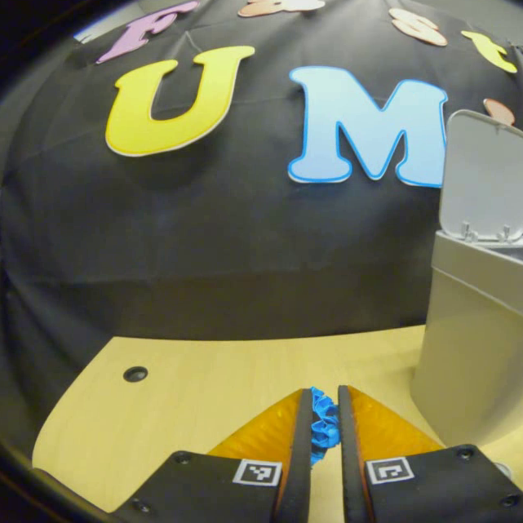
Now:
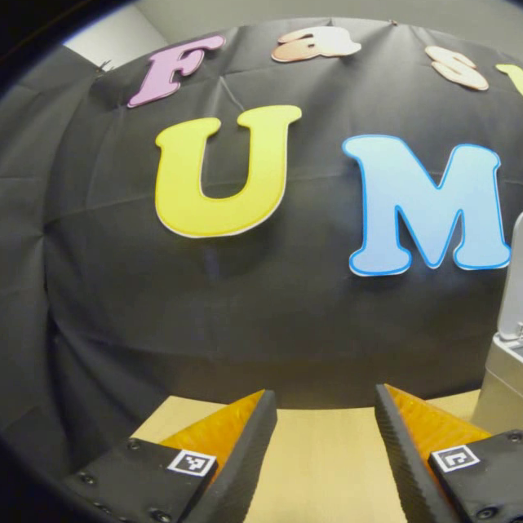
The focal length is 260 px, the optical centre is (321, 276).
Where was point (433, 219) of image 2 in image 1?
[375, 134]
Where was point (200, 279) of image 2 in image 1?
[142, 198]
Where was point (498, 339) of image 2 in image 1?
[442, 233]
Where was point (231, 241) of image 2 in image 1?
[175, 161]
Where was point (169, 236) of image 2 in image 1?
[114, 159]
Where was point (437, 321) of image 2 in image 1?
[382, 237]
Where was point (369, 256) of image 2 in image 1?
[308, 164]
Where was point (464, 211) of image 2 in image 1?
[407, 132]
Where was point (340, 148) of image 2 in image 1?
[288, 76]
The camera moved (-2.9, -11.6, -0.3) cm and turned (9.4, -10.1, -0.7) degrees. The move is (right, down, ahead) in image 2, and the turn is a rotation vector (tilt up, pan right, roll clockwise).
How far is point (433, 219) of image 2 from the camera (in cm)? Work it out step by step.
Match in image 1: (375, 134)
Lens distortion: too large to triangulate
Depth by eye ~ 49.1 cm
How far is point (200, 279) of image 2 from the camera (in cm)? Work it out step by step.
Match in image 1: (142, 198)
Lens distortion: too large to triangulate
Depth by eye ~ 50.1 cm
